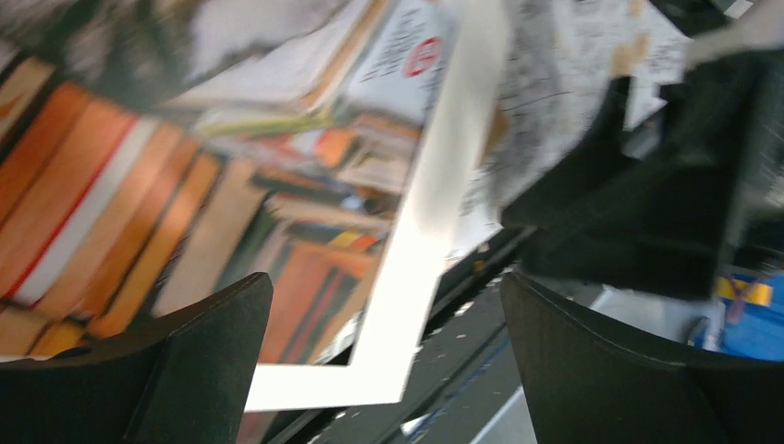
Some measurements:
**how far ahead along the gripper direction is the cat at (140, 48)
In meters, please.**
0.066

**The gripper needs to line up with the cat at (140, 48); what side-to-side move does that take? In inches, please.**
left: 3.7

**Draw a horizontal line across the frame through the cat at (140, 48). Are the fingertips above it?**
no

